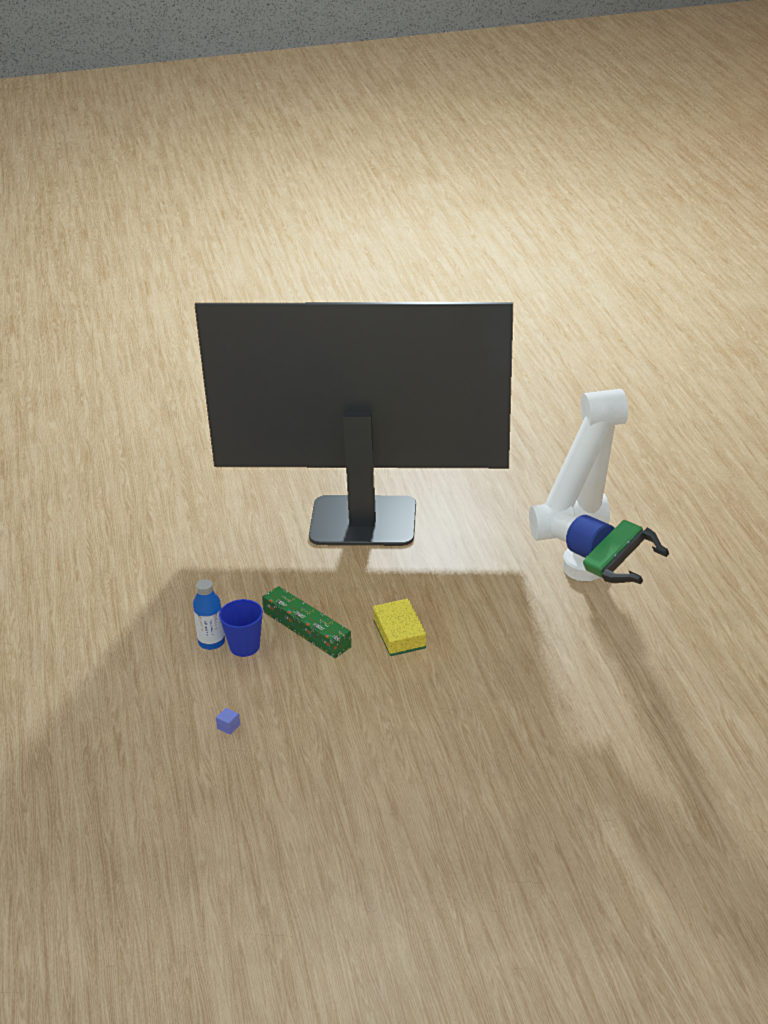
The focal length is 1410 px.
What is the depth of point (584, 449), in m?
2.527
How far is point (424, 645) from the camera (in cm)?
264.0
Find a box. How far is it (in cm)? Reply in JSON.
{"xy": [307, 622], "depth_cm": 265.4}
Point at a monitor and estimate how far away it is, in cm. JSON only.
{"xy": [358, 397], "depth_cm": 279.4}
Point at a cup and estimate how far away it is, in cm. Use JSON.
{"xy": [242, 626], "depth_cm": 258.6}
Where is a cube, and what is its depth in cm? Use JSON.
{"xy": [228, 721], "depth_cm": 246.4}
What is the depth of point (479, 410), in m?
2.797
